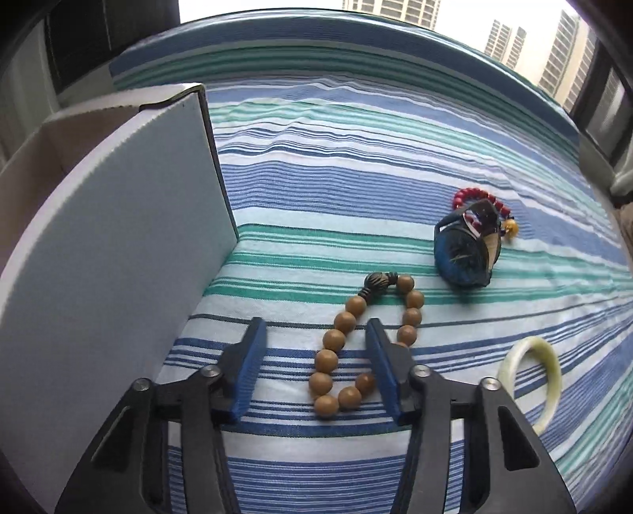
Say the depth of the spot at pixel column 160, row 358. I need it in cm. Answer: 10.3
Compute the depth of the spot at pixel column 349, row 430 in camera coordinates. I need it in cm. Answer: 9.7
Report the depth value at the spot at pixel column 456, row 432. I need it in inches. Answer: 3.7
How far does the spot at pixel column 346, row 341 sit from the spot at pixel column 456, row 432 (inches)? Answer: 3.4
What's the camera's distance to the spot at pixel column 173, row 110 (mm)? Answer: 62
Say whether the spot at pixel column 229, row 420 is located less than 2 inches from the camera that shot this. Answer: nope
